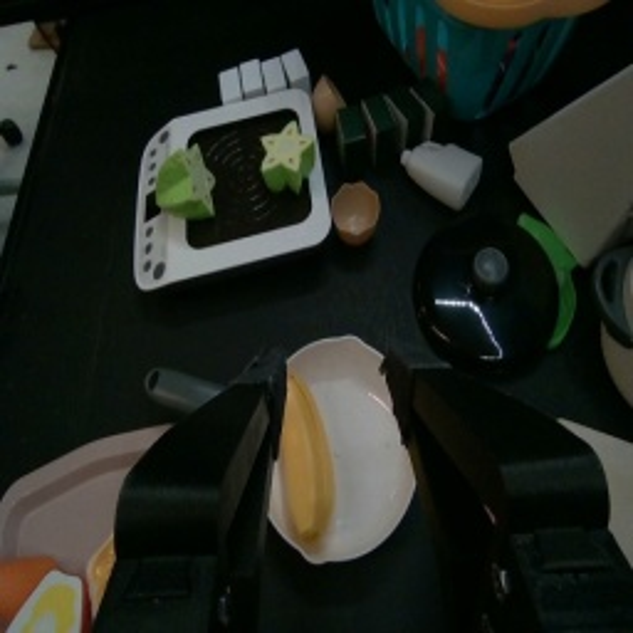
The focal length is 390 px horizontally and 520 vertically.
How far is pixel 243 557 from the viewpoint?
101 mm

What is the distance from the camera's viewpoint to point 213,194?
370 millimetres

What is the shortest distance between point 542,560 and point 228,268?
0.300 m

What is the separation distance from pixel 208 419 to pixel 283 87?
38.4 centimetres

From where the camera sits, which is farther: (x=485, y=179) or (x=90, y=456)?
(x=485, y=179)

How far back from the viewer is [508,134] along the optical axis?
0.408m

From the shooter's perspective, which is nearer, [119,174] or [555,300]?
[555,300]

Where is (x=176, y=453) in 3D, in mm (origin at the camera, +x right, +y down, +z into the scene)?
(-29, 22, 80)

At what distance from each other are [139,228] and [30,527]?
20.2 cm

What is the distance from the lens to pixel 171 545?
0.069 meters

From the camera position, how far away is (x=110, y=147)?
46.3 cm

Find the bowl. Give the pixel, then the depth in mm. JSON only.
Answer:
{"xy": [344, 458], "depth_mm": 289}

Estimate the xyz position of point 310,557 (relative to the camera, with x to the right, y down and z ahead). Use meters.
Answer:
(-0.005, 0.117, 0.249)

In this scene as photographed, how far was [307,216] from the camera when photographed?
349 millimetres

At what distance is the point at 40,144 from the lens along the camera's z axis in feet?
1.551

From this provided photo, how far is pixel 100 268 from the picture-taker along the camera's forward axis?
1.279 feet

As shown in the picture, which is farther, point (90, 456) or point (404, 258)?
point (404, 258)

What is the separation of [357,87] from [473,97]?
142mm
